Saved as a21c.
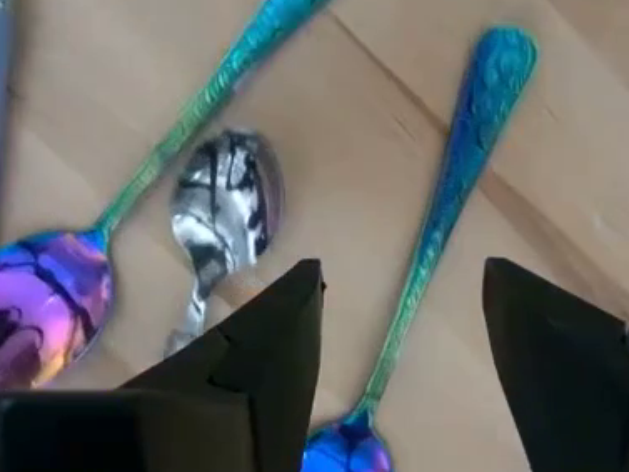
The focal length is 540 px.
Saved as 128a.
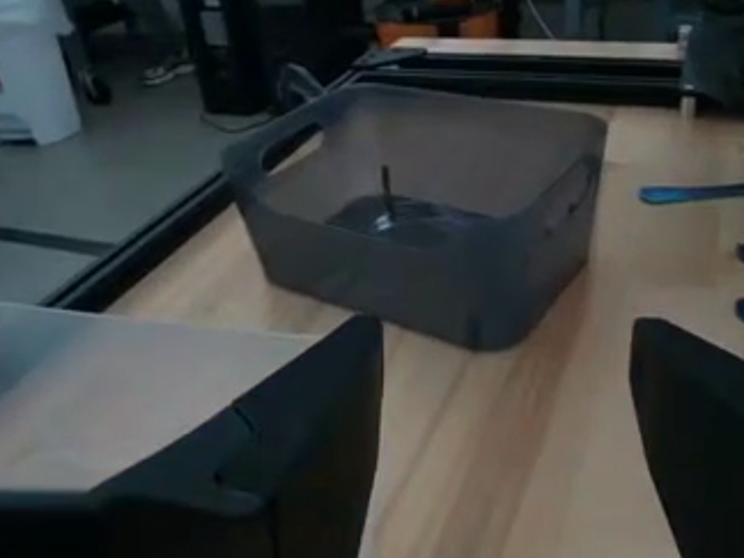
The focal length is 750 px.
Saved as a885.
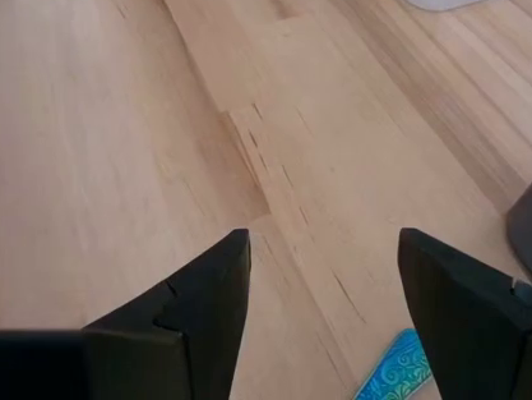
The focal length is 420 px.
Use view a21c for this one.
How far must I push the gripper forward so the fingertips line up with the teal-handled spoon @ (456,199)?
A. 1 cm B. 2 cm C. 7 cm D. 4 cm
C.
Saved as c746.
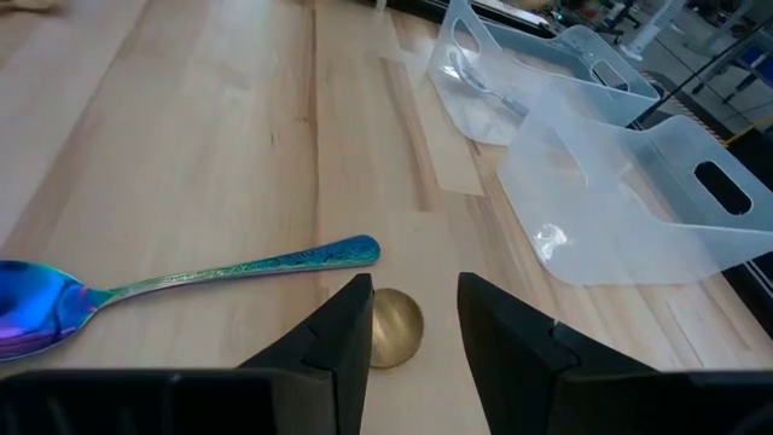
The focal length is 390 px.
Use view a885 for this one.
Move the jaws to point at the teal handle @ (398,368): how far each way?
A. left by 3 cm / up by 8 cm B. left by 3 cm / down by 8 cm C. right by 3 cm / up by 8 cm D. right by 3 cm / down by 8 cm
D.
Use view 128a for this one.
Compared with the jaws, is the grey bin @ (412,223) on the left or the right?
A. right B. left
B.
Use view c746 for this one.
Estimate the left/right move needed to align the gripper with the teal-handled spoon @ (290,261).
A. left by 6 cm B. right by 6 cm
A.
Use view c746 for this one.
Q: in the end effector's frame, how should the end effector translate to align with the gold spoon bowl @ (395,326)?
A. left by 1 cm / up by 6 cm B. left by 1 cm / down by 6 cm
B.
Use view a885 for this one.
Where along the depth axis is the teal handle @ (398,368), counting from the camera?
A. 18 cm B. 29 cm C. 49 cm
A.
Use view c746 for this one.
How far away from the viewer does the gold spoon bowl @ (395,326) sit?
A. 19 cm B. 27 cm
A.
